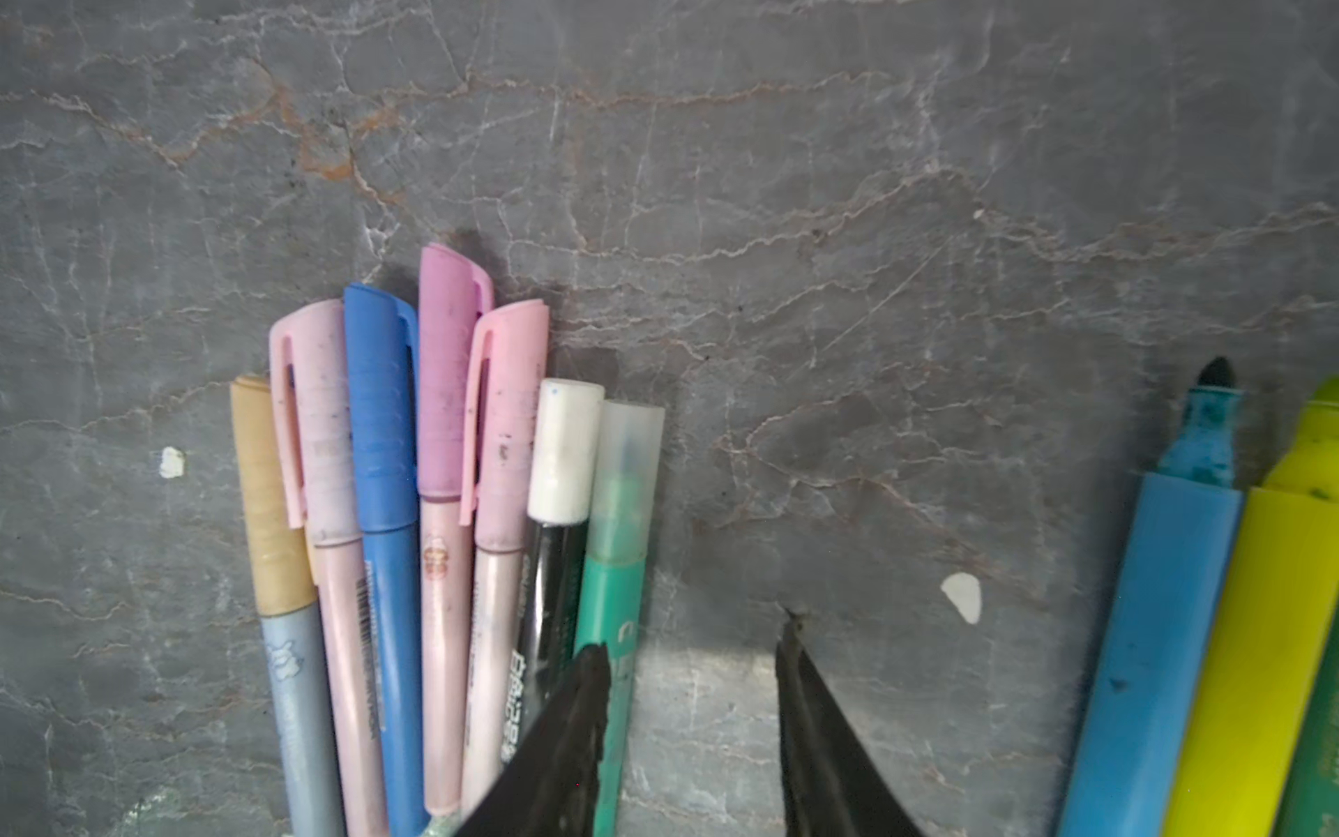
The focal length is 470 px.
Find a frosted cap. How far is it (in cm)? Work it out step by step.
Location: (630, 423)
Endpoints: (594, 480), (654, 487)
Size in the image = √((654 - 594)² + (487 - 480)²) = 60 px
Physical size ≈ 1.5 cm
Depth = focal length · physical size / size in the image = 470 · 1.5 / 60 = 11.8 cm
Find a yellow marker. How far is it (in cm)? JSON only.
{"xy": [1248, 684], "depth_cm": 10.0}
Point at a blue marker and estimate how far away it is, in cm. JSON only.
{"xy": [1183, 530], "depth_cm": 10.0}
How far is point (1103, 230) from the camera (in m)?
0.110
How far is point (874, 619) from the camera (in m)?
0.119
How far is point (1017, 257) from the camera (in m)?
0.112
